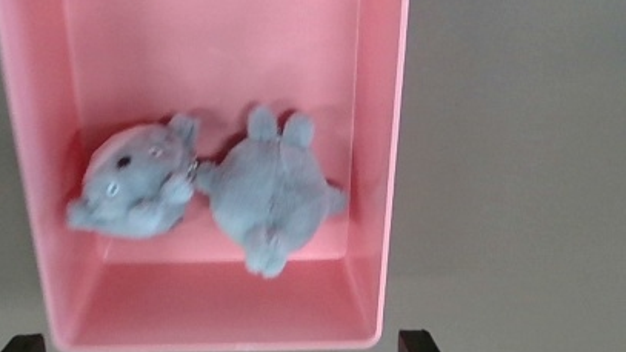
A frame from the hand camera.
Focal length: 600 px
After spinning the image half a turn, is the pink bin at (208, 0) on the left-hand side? No.
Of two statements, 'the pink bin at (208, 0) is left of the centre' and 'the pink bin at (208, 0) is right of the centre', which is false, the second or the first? The second.
